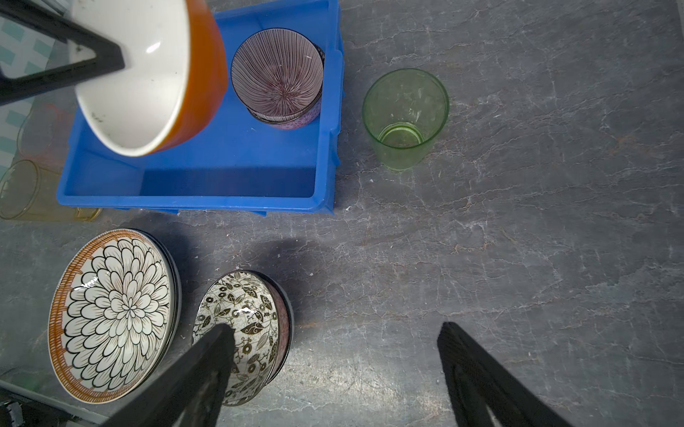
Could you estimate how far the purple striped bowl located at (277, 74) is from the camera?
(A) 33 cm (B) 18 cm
A
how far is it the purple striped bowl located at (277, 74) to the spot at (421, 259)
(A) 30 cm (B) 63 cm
A
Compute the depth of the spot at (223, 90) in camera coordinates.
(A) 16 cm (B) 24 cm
A
